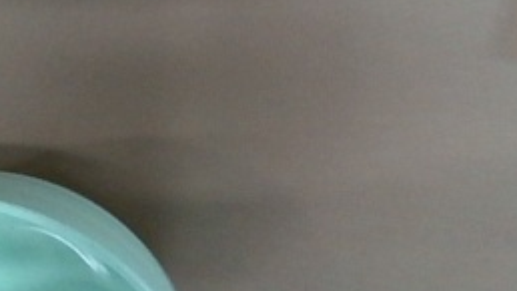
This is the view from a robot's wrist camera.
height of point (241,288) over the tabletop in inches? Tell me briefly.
Its height is 0.0 inches.
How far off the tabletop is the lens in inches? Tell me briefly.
The camera is at 8.5 inches.
